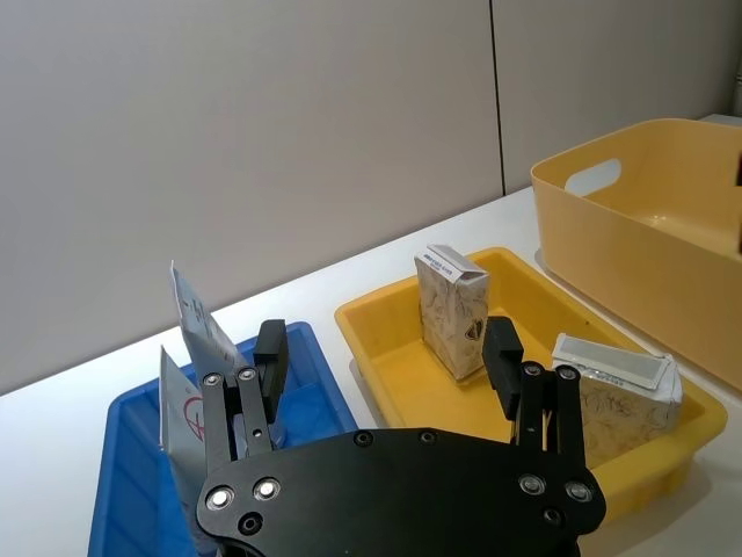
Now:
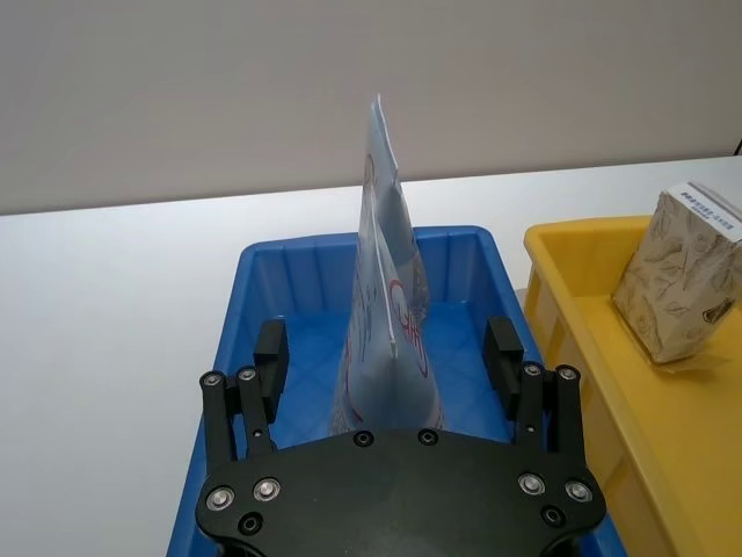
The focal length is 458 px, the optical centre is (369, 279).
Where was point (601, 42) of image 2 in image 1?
[364, 149]
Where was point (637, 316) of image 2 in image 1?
[438, 348]
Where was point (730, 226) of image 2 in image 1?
[451, 272]
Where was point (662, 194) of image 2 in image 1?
[415, 257]
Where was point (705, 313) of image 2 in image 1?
[466, 334]
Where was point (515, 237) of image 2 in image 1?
hidden
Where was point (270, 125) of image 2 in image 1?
[116, 286]
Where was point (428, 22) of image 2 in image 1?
[223, 173]
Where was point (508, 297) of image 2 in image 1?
[324, 372]
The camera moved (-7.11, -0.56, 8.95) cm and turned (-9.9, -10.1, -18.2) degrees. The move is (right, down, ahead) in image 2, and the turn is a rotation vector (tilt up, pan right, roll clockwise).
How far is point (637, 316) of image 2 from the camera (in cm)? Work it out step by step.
In image 1: (438, 348)
Lens distortion: small
With the camera's turn undone = (438, 348) rotated by (9.9, 10.1, 18.2) degrees = (507, 302)
Shift in x = 507 - 637 = -130 px
Pixels from centre = 507 - 369 = 138 px
Depth = (focal length * move right - pixels from centre * move ahead) / shift = (458 * (-7.11) - 138 * 8.95) / (-130) = (-3256.38 - 1235.1) / (-130) = -4491.48 / (-130) = 34.5 cm
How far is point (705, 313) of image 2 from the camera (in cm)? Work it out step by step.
In image 1: (466, 334)
Lens distortion: small
With the camera's turn undone = (466, 334) rotated by (9.9, 10.1, 18.2) degrees = (541, 298)
Shift in x = 541 - 705 = -164 px
Pixels from centre = 541 - 369 = 172 px
Depth = (focal length * move right - pixels from centre * move ahead) / shift = (458 * (-7.11) - 172 * 8.95) / (-164) = (-3256.38 - 1539.4) / (-164) = -4795.78 / (-164) = 29.2 cm
